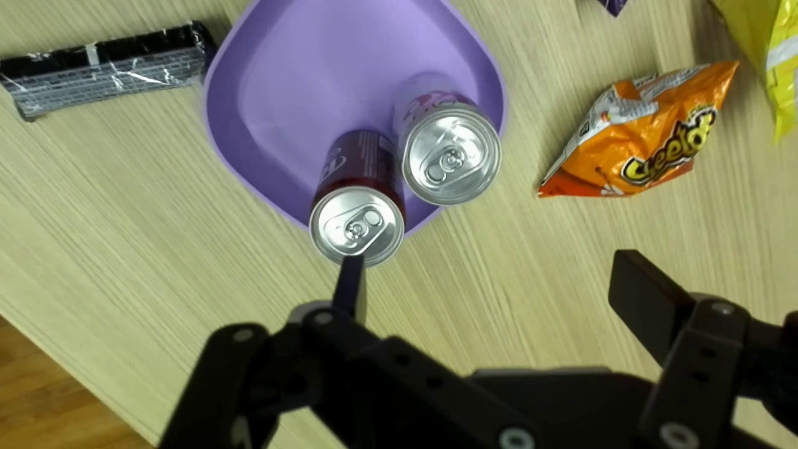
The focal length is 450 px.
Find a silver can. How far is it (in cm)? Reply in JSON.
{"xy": [450, 144], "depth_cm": 23.9}
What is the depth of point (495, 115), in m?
0.320
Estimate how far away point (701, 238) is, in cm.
39.8
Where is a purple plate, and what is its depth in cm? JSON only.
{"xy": [314, 63], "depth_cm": 32.0}
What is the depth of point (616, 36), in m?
0.321
